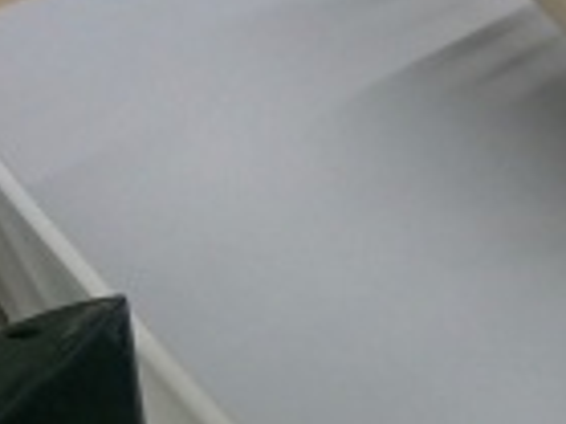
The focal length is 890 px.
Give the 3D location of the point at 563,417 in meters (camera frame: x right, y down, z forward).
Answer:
(0.073, 0.054, 0.220)

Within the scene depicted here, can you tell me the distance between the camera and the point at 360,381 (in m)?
0.239

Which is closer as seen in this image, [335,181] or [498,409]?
[498,409]

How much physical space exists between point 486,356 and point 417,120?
112 millimetres

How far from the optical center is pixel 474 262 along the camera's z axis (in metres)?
0.266

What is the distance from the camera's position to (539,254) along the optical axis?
265mm

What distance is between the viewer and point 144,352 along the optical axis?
12.4 centimetres

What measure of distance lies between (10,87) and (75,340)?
0.299 m

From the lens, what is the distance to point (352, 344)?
0.819 ft

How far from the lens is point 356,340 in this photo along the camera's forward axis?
250mm

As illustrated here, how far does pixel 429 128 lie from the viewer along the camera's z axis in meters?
0.320

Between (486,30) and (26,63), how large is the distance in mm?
183

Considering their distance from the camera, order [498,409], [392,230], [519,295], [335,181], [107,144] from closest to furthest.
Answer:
[498,409] → [519,295] → [392,230] → [335,181] → [107,144]

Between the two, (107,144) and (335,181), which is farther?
(107,144)

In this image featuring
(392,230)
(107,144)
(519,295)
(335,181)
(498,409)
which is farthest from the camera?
(107,144)

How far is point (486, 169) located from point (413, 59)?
0.241ft

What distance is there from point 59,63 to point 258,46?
7.7 cm

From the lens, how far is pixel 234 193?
30.6cm

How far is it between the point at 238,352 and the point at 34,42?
0.642 feet

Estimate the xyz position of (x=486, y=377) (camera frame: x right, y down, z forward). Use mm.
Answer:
(55, 45, 234)

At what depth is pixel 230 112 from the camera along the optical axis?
0.341 meters

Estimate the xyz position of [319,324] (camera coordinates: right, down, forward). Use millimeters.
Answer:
(11, 32, 257)
